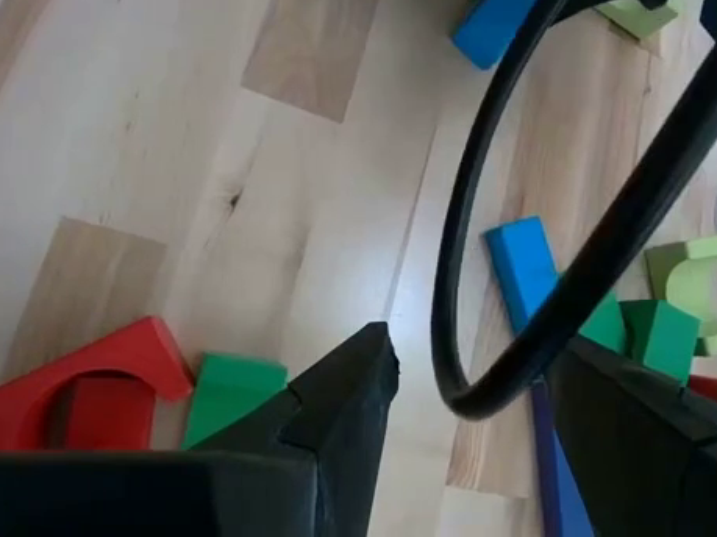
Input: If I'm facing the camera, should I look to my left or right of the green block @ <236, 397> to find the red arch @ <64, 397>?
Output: Right
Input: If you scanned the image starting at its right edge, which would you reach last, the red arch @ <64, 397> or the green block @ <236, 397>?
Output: The red arch
